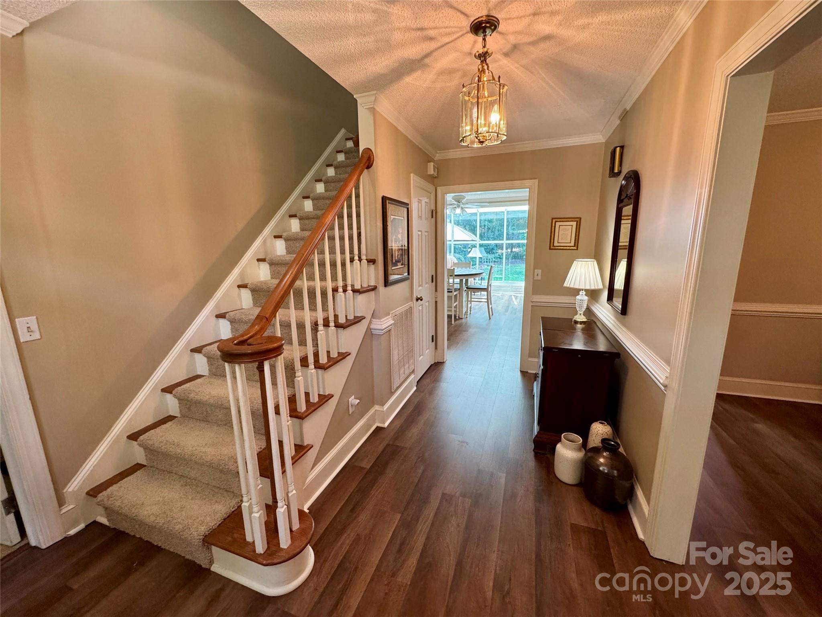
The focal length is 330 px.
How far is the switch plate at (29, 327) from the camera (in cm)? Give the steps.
Edges: (25, 317), (31, 341)
Actual size ≈ 12.3 cm
Size in pixels = √((31 - 25)² + (341 - 317)²) = 25 px
Depth = focal length × actual size / size in pixels = 330 × 12.3 / 25 = 162.4 cm
